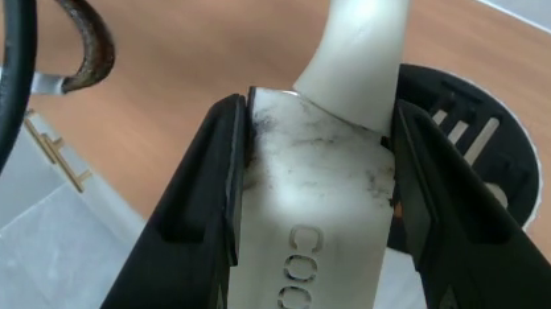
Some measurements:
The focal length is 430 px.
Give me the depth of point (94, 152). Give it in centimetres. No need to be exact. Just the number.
46

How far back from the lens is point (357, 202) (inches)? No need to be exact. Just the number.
5

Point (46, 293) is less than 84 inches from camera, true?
yep

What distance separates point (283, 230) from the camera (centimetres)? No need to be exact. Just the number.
13

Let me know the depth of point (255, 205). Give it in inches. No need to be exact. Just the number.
5

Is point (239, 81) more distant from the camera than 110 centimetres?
nope

